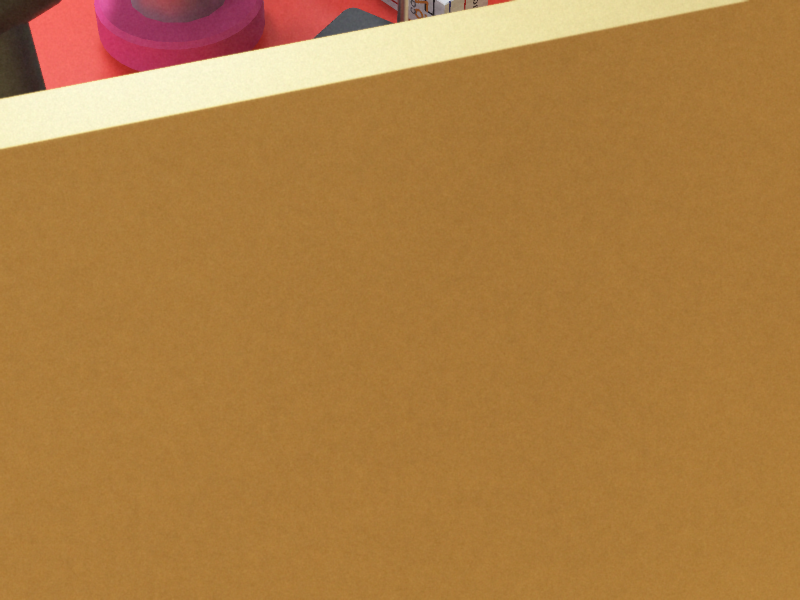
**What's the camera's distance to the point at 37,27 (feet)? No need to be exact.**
approximately 4 ft

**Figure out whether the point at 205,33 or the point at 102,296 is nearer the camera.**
the point at 102,296

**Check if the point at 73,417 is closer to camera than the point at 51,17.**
yes

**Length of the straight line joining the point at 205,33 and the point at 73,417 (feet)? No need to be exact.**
approximately 3 ft

